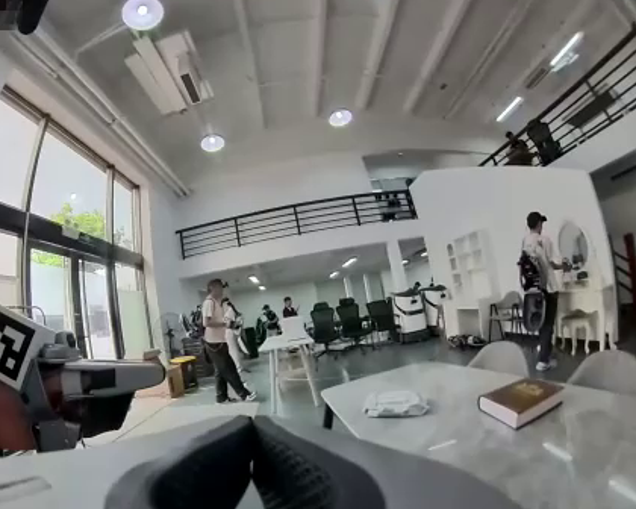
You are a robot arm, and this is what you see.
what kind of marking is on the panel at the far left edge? black and white square fiducial-style pattern
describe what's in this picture A wide-angle gripper view of a bright, high-ceilinged workspace with a brown book and a white packet on a pale table, people standing around, office chairs, big windows on the left and a railed upper level.
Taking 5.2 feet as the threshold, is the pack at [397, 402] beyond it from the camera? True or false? False.
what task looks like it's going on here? The gripper seems to be facing a table with a book and a white packet, possibly to pick one up, but it isn't holding anything visible yet.
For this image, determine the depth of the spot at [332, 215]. Roughly 20.0 feet.
